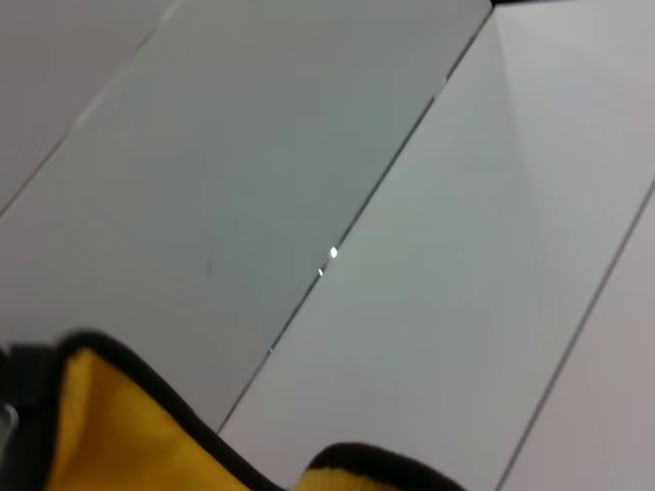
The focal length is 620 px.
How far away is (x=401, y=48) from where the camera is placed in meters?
0.930

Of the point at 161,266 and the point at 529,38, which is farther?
the point at 529,38

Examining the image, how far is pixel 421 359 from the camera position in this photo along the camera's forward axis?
2.437ft

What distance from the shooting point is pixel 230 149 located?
0.780 metres

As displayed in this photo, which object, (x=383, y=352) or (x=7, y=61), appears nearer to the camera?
(x=7, y=61)

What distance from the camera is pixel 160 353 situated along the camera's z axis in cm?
77.8

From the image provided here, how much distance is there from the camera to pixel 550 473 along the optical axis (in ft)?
1.953

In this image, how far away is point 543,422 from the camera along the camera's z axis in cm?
62.4

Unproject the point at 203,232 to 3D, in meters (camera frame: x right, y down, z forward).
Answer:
(-0.165, -0.019, 0.780)

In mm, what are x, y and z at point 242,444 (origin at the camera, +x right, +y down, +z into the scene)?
(-123, 263, 829)

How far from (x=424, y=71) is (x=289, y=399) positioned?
53.7cm

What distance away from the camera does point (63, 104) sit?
64.0cm

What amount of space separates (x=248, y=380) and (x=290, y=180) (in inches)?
11.20

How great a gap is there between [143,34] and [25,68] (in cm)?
13.0

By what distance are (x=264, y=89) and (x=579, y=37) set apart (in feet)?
1.495

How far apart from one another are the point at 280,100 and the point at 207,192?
0.517 ft

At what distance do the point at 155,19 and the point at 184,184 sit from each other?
0.609 ft

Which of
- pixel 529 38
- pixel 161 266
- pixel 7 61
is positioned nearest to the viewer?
pixel 7 61

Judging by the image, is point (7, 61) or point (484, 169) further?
point (484, 169)

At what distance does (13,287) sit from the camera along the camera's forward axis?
2.141 ft

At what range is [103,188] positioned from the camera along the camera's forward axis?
0.688 metres

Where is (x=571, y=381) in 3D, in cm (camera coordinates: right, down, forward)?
(23.9, 13.5, 62.9)

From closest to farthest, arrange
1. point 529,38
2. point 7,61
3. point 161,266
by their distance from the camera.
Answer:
point 7,61 < point 161,266 < point 529,38
